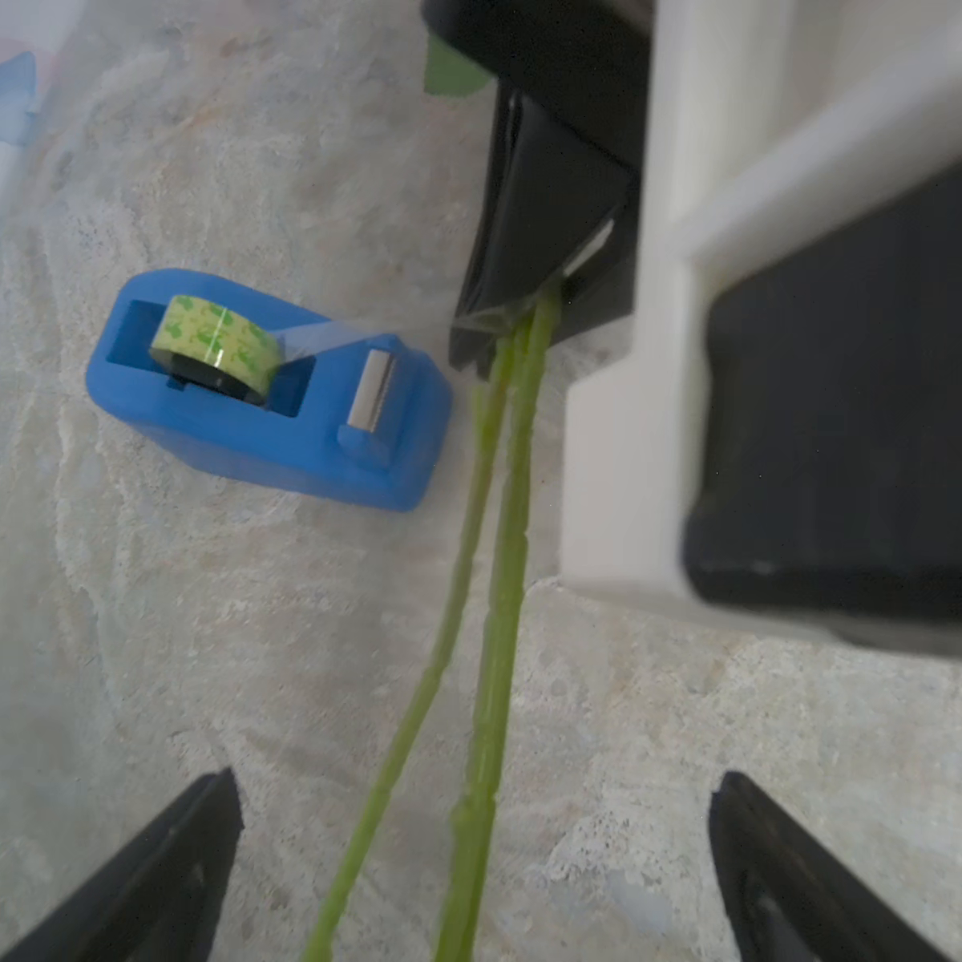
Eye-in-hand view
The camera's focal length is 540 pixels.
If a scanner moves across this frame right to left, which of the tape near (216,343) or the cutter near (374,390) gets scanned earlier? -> the cutter
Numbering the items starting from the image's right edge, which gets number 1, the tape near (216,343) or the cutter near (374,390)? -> the cutter
